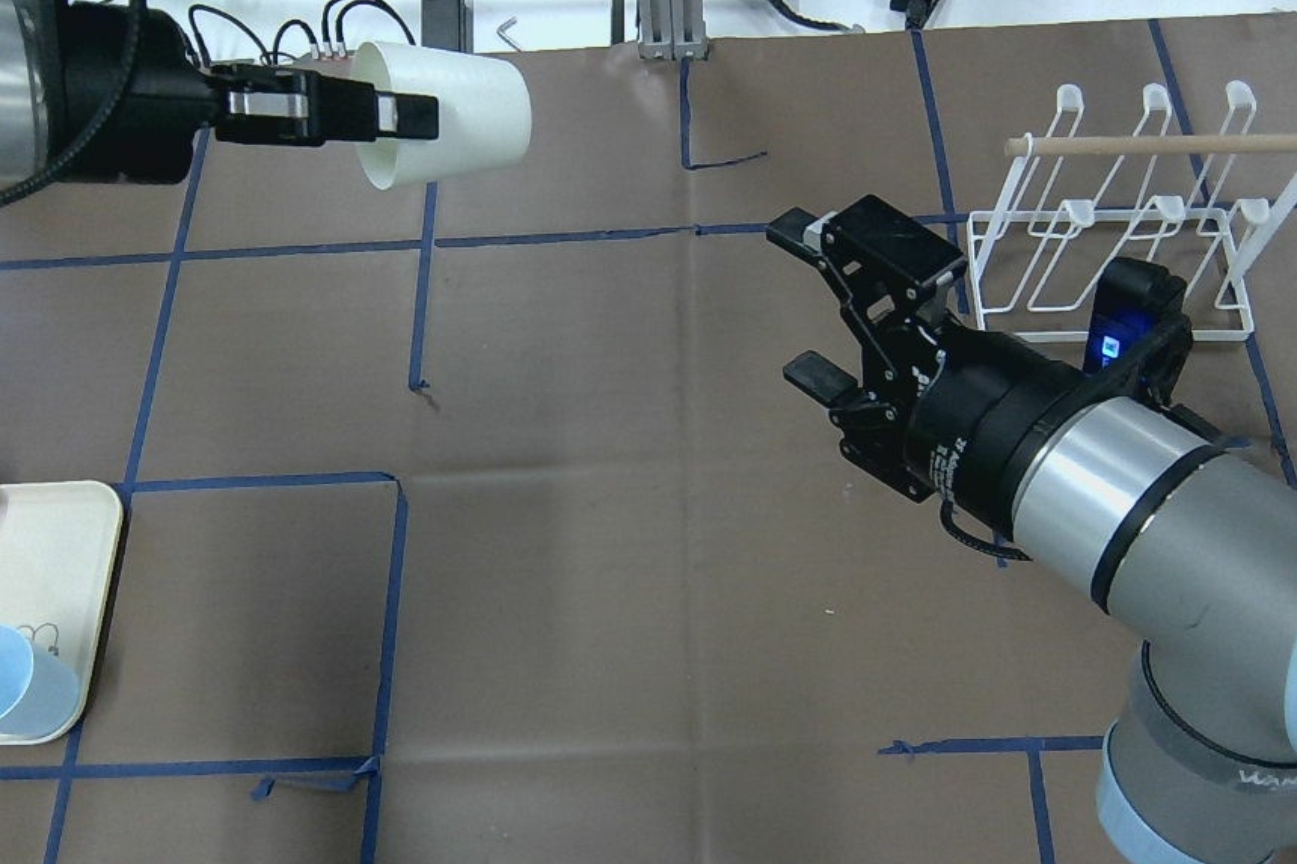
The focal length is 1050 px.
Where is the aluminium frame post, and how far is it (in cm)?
(670, 20), 102.6 cm
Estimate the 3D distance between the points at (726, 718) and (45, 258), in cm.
78.4
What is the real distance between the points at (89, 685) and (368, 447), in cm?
28.4
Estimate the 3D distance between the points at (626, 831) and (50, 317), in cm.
71.7
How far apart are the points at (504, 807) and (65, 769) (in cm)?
34.1
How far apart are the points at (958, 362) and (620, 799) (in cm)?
46.8
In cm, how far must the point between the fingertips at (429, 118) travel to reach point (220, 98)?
12.2
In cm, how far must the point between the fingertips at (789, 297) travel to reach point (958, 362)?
12.8
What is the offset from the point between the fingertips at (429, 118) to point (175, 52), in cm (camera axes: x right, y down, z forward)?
-8.2, 0.9, -10.9
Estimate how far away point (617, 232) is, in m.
0.985
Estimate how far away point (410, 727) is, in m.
0.807
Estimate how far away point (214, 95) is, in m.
0.454
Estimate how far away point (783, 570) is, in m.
0.841
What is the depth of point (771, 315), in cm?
94.1
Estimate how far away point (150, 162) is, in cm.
45.6
